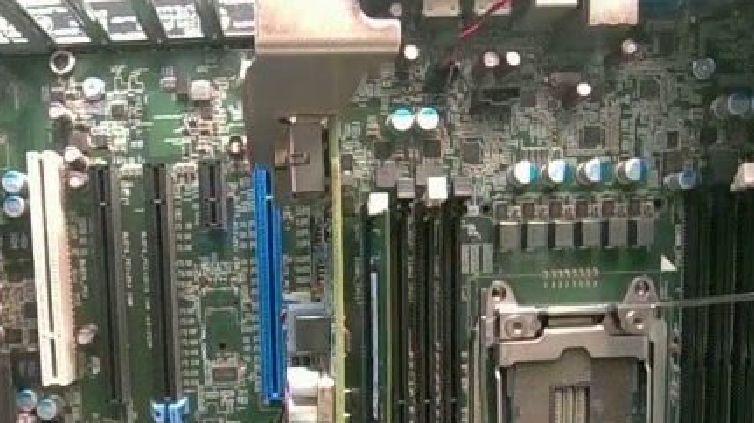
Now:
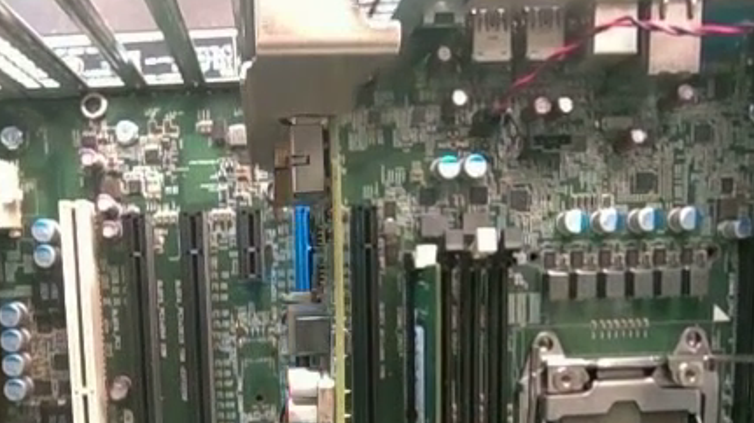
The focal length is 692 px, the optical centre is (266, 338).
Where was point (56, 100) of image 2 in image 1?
[26, 57]
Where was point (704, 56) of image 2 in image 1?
[644, 11]
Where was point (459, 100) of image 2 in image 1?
[411, 55]
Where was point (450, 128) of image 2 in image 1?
[404, 83]
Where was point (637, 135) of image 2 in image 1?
[583, 88]
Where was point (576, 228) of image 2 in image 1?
[525, 179]
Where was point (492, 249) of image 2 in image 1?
[442, 196]
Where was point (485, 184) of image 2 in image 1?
[438, 137]
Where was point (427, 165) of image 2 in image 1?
[382, 119]
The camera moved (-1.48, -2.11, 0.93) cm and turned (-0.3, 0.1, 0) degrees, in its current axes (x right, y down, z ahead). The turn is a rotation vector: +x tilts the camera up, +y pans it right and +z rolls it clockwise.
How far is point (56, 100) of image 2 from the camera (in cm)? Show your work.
Same point in image 1: (26, 57)
Lens distortion: small
With the camera's turn undone = (26, 57) rotated by (0.3, -0.1, 0) degrees = (24, 53)
Disparity in y = 53 - 100 = -47 px
Pixels from centre = 53 - 338 = -285 px
Depth = (focal length × move down - pixels from centre × move ahead) / disparity = (692 × (-2.11) - (-285) × 0.93) / (-47) = (-1460.12 - (-265.05)) / (-47) = -1195.07 / (-47) = 25.4 cm
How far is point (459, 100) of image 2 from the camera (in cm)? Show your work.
Same point in image 1: (411, 55)
Lens distortion: small
With the camera's turn undone = (411, 55) rotated by (0.3, -0.1, 0) degrees = (410, 51)
Disparity in x = 410 - 459 = -49 px
Pixels from centre = 410 - 266 = 144 px
Depth = (focal length × move right - pixels from centre × move ahead) / disparity = (692 × (-1.48) - 144 × 0.93) / (-49) = (-1024.16 - 133.92) / (-49) = -1158.08 / (-49) = 23.6 cm
